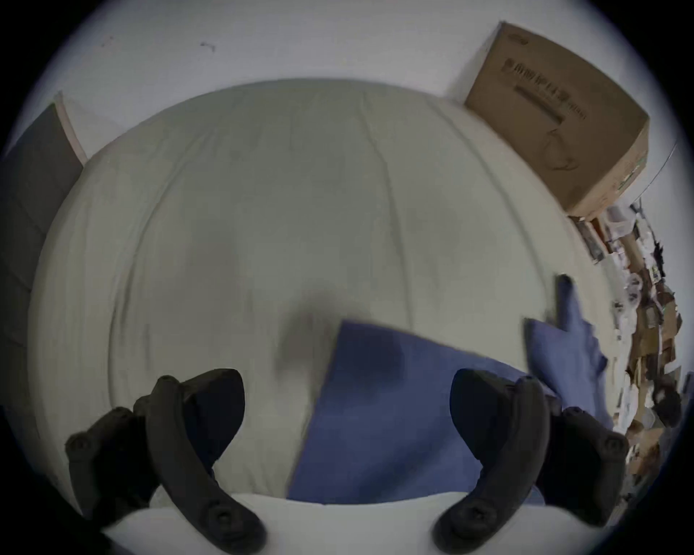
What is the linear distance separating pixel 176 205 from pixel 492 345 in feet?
1.061

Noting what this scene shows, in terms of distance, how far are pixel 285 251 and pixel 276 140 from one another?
0.560 feet

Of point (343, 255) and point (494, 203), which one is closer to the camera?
point (343, 255)

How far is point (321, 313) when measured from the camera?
13.3cm

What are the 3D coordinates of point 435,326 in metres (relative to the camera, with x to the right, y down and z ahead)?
(0.065, 0.036, 0.140)

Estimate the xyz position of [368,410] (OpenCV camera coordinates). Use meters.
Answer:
(0.013, 0.081, 0.110)

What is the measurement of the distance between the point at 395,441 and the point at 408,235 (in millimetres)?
160

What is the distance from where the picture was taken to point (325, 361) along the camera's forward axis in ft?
0.393

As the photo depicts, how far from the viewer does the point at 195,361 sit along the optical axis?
105 mm

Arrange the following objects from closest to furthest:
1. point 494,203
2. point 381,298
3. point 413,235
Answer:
point 381,298, point 413,235, point 494,203

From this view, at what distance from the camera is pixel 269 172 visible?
0.599ft

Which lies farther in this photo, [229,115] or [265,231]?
[229,115]

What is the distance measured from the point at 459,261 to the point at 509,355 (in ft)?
0.327

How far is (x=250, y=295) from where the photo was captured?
0.427 ft

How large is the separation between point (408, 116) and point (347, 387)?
44.6cm

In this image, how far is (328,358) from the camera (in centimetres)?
12.1

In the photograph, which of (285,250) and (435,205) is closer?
(285,250)

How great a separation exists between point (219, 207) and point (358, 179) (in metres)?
0.138

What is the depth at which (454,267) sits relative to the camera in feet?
0.544

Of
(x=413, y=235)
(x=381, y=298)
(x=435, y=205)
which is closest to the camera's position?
(x=381, y=298)

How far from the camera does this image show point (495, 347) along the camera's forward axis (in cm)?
13.9

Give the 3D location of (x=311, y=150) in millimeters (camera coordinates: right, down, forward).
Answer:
(-42, -150, 207)

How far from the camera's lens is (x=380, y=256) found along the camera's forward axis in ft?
0.518
